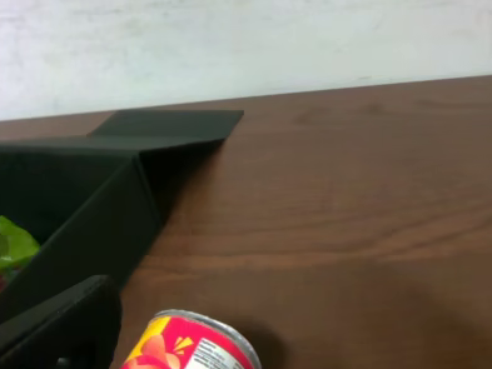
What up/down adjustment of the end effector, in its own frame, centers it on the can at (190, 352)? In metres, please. The up/down move of the end effector in its own frame that lines it up with the can at (190, 352) is 0.091 metres down.
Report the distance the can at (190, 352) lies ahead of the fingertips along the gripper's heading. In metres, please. Moving straight along its axis, the tool tip reaches the level of the can at (190, 352) after 0.063 metres.
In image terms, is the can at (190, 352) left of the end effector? Yes
